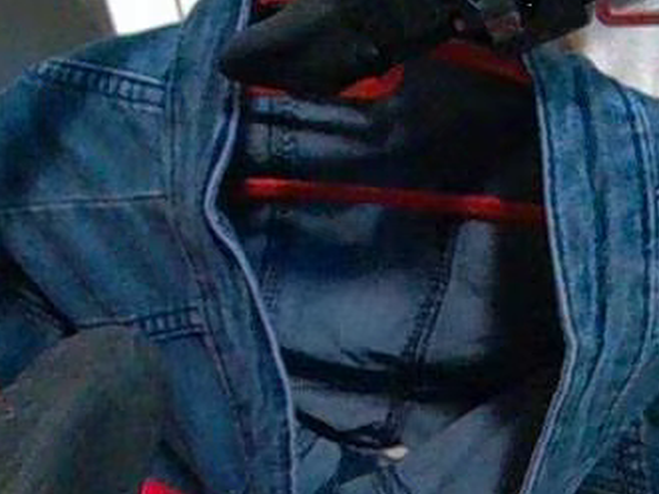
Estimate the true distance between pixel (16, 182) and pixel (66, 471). 0.301 m
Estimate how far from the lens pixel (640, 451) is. 0.362 m
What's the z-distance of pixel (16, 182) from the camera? 0.347 m
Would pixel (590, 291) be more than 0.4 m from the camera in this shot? no
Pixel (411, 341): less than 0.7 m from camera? yes
